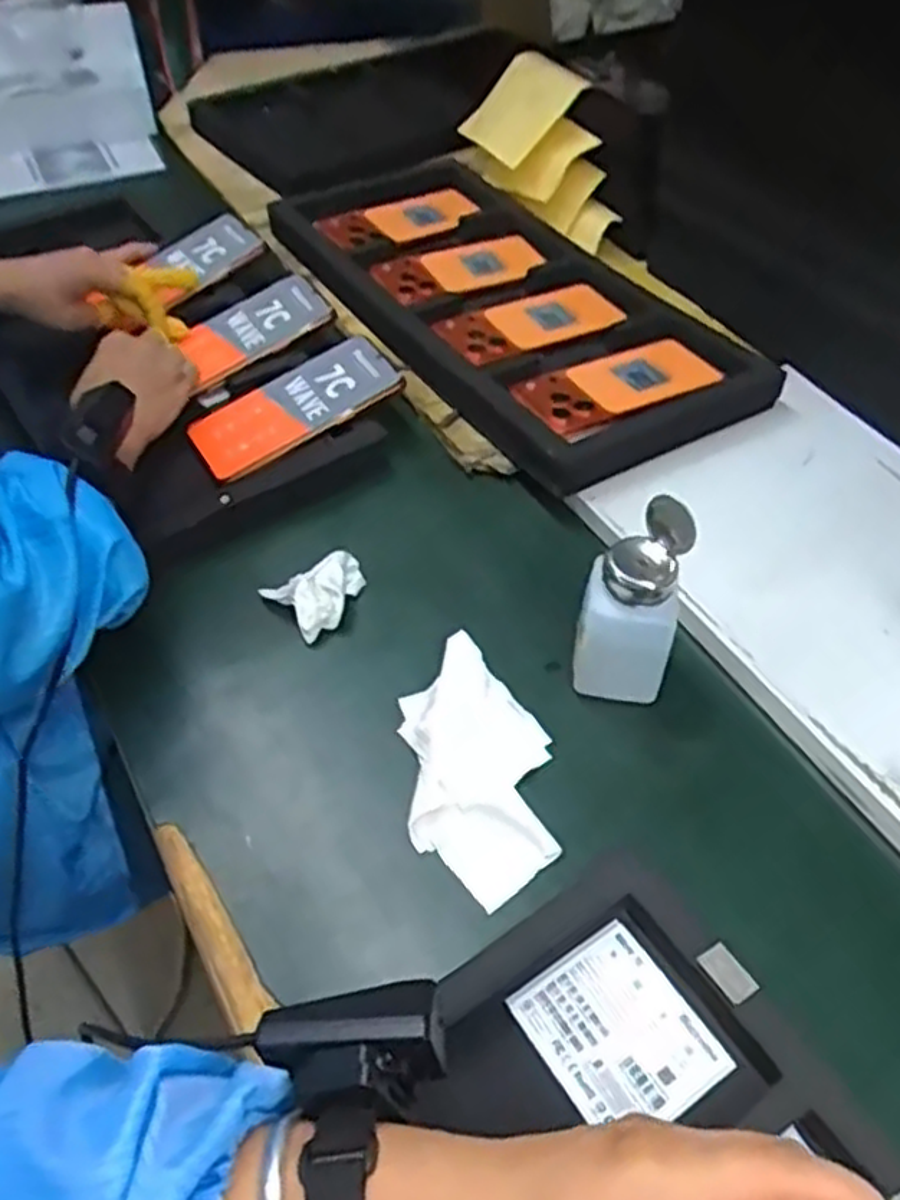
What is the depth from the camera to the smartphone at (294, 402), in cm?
69.2
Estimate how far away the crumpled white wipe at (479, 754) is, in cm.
52.4
